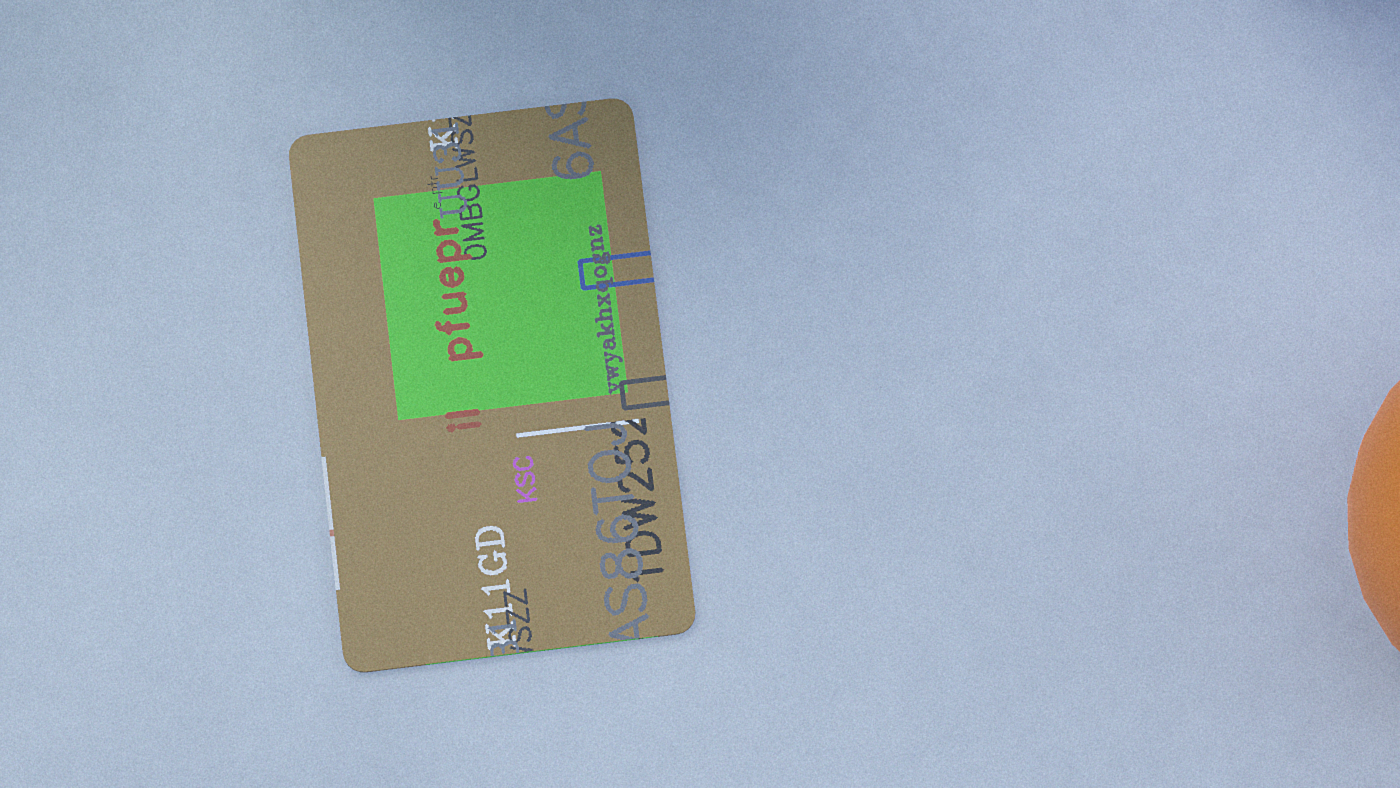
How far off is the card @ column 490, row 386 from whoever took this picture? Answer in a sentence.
From the lens, the card @ column 490, row 386 is about 890mm away.
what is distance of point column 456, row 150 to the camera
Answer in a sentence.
The picture puts point column 456, row 150 at a depth of 900mm.
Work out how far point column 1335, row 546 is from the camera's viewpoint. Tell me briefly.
The camera is separated from point column 1335, row 546 by 883mm.
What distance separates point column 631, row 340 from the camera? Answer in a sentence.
In this image, the depth of point column 631, row 340 is roughly 892mm.
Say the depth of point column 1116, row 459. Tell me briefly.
Point column 1116, row 459 is at a depth of 887mm.
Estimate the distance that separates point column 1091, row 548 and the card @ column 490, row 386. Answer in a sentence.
distance from point column 1091, row 548 to the card @ column 490, row 386 is roughly 95mm
